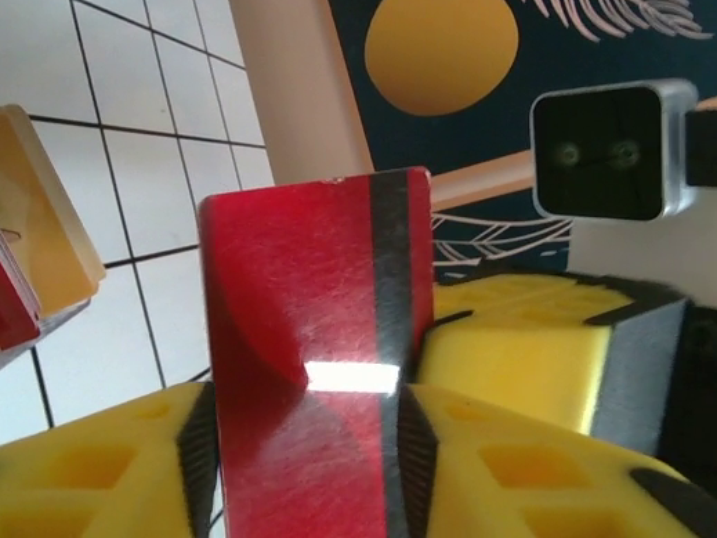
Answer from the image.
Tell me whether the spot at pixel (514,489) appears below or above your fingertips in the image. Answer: below
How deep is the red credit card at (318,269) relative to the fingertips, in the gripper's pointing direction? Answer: 14 mm
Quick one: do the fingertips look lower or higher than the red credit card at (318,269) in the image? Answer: lower
